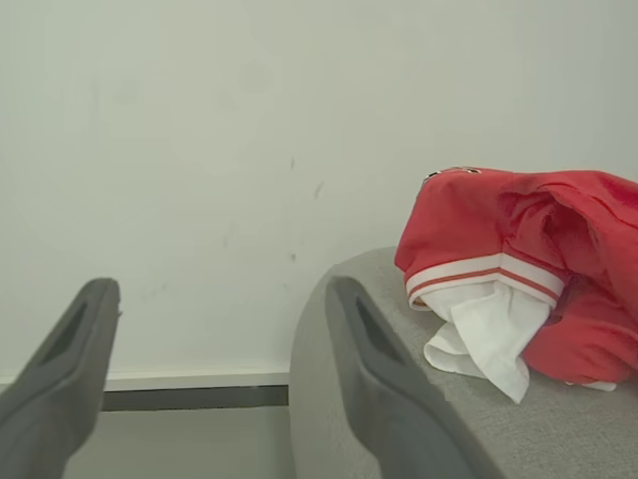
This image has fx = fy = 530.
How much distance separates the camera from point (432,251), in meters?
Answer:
I'd say 0.396 m.
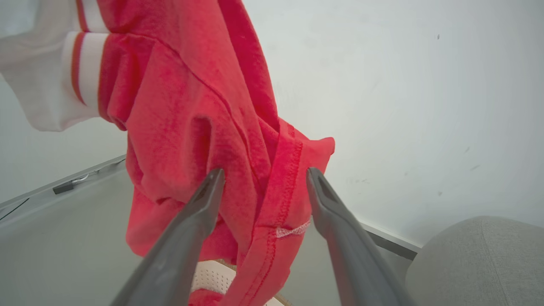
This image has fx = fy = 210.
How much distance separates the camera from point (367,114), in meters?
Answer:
I'd say 0.515 m.
